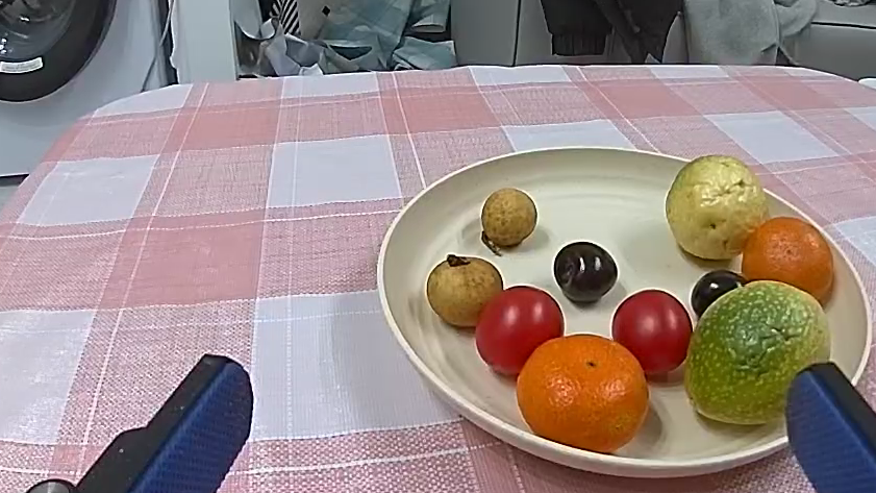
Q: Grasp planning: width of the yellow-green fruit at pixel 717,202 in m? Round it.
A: 0.04 meters.
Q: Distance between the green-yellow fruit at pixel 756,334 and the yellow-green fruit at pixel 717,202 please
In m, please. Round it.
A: 0.09 meters.
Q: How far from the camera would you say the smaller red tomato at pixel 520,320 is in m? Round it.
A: 0.21 meters.
